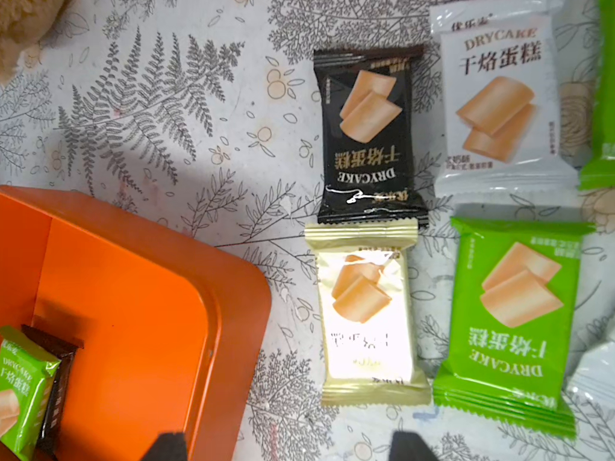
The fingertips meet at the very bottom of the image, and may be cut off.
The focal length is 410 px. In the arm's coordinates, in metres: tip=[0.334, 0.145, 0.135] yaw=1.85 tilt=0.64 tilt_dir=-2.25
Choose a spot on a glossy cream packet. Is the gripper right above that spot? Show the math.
Glossy cream packet: pixel (374, 372)
Where the gripper would land: (376, 351)
Gap right in the image ≈ -0.002 m
Gap up in the image ≈ -0.010 m
Image right, in the arm's axes = (cos(yaw), sin(yaw)) = (cos(1.85), sin(1.85)) = (-0.276, 0.961)
Image up, in the arm's axes = (-sin(yaw), cos(yaw)) = (-0.961, -0.276)
Move = gap right × image right + gap up × image up = -0.002 × (-0.276, 0.961) + (-0.010) × (-0.961, -0.276) = (0.010, 0.001) m
Target = tip + move = (0.334, 0.145) + (0.010, 0.001) = (0.344, 0.146) m
Distance to move = √(0.010² + 0.001²) = 0.010 m
Lined up (within 0.02 m)? 0.010 < 0.02, so yes
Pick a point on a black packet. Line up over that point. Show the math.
Black packet: pixel (371, 192)
Where the gripper would land: (376, 351)
Gap right in the image ≈ -0.002 m
Gap up in the image ≈ 0.069 m
Image right, in the arm's axes = (cos(yaw), sin(yaw)) = (cos(1.85), sin(1.85)) = (-0.276, 0.961)
Image up, in the arm's axes = (-sin(yaw), cos(yaw)) = (-0.961, -0.276)
Move = gap right × image right + gap up × image up = -0.002 × (-0.276, 0.961) + 0.069 × (-0.961, -0.276) = (-0.066, -0.021) m
Target = tip + move = (0.334, 0.145) + (-0.066, -0.021) = (0.268, 0.124) m
Distance to move = √((-0.066)² + (-0.021)²) = 0.069 m
Lined up before the move (within 0.02 m)? 0.069 ≥ 0.02, so no
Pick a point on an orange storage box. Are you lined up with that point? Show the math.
Orange storage box: pixel (70, 267)
Where the gripper would land: (376, 351)
Gap right in the image ≈ -0.222 m
Gap up in the image ≈ 0.029 m
Image right, in the arm's axes = (cos(yaw), sin(yaw)) = (cos(1.85), sin(1.85)) = (-0.276, 0.961)
Image up, in the arm's axes = (-sin(yaw), cos(yaw)) = (-0.961, -0.276)
Move = gap right × image right + gap up × image up = -0.222 × (-0.276, 0.961) + 0.029 × (-0.961, -0.276) = (0.033, -0.221) m
Target = tip + move = (0.334, 0.145) + (0.033, -0.221) = (0.367, -0.076) m
Distance to move = √(0.033² + (-0.221)²) = 0.223 m
Lined up (within 0.02 m)? 0.223 ≥ 0.02, so no
